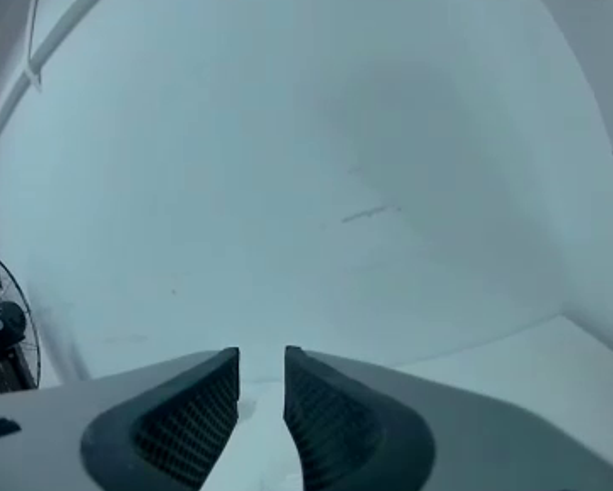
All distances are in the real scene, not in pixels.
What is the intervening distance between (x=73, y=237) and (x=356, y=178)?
0.875 m

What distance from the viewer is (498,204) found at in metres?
0.389

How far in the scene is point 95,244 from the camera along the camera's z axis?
609mm

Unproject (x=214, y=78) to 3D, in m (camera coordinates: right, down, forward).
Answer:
(-0.189, -0.357, 0.456)

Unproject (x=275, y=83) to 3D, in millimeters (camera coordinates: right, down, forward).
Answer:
(-53, -311, 434)

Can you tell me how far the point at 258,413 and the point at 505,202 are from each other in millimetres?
574

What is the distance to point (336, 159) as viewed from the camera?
436 millimetres

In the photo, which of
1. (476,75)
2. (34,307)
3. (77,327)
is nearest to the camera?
(476,75)

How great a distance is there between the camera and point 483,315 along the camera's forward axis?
421 millimetres

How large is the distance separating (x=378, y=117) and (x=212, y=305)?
504 mm

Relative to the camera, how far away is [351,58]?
398 millimetres

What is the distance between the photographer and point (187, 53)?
1.503 feet

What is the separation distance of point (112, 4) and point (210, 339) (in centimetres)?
109.0

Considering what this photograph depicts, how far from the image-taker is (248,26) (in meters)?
0.421

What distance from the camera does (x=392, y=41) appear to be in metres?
0.378

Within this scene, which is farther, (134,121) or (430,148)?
(134,121)

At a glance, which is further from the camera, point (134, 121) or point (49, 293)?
point (49, 293)

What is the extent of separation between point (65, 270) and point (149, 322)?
45.4 cm

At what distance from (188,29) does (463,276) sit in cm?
78.7

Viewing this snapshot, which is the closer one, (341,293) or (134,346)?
(341,293)

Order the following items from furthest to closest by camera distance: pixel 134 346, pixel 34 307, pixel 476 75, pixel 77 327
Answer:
pixel 34 307
pixel 77 327
pixel 134 346
pixel 476 75

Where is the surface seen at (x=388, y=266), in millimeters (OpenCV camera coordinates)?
(143, 38, 446)

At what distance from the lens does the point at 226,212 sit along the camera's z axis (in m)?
0.497
